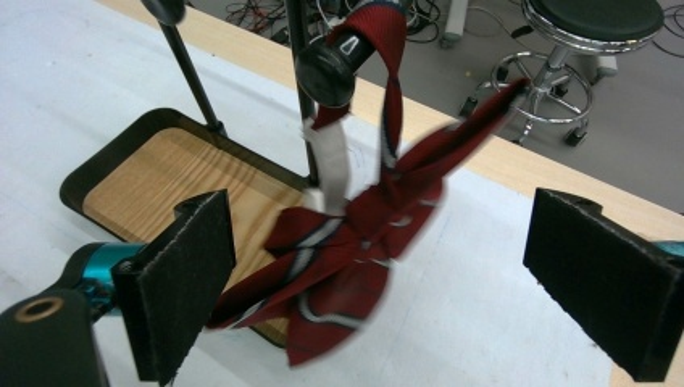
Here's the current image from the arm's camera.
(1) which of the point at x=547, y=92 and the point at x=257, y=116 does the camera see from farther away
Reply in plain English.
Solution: Farther: the point at x=547, y=92
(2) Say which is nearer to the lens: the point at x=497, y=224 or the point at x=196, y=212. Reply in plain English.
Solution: Going with the point at x=196, y=212.
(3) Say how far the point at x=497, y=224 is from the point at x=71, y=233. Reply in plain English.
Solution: I'd say 30.7 cm.
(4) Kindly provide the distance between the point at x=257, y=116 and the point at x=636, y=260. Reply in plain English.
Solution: The distance is about 28.7 cm.
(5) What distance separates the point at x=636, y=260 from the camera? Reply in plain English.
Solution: The depth is 6.3 cm.
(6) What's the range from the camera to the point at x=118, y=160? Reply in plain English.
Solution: 26.1 cm.
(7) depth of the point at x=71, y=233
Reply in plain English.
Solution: Around 24.4 cm.
